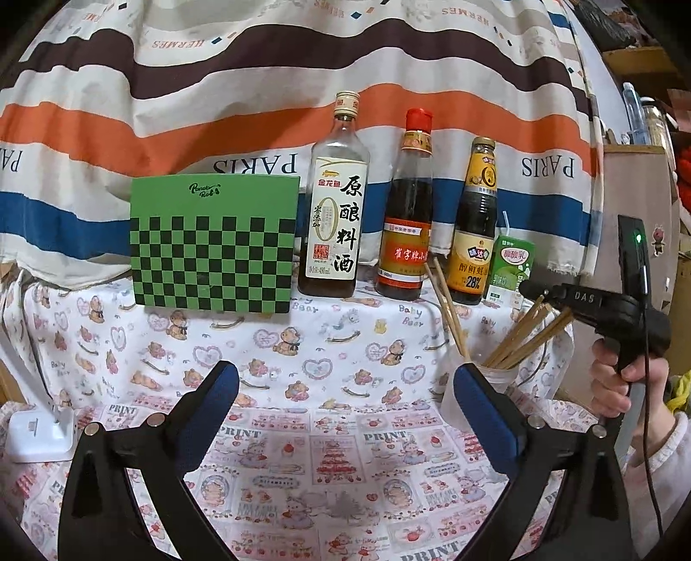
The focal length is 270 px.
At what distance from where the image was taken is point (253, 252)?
0.752ft

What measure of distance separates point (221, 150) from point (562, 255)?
1.671 feet

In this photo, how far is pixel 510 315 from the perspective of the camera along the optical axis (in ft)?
1.137

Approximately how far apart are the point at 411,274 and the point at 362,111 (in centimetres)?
22.3

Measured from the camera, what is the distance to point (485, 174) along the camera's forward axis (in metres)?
0.299

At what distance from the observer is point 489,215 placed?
311 millimetres

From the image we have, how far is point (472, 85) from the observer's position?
0.881ft

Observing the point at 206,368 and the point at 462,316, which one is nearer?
the point at 206,368

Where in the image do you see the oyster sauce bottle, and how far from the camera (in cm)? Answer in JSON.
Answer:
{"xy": [474, 225], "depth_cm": 31.8}

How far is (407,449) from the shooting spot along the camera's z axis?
25.9 cm

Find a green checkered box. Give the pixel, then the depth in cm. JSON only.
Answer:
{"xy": [213, 246], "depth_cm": 21.9}

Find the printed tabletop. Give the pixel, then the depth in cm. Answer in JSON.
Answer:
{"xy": [328, 465], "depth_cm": 22.8}

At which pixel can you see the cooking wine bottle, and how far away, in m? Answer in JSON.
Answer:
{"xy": [334, 202], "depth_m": 0.281}

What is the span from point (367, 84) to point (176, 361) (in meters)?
0.427

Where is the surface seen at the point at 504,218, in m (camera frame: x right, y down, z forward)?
(0.258, -0.112, 0.360)

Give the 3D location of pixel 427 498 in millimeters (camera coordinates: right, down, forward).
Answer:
(81, 203, 187)

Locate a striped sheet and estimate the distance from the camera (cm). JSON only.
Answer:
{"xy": [259, 86], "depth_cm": 24.0}

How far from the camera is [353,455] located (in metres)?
0.246

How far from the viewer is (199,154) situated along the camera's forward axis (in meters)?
0.269

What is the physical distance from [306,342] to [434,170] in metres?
0.290

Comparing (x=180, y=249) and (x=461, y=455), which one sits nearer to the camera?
(x=180, y=249)

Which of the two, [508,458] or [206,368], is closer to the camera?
[508,458]

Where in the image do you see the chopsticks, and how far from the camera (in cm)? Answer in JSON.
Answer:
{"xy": [525, 334], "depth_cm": 23.0}
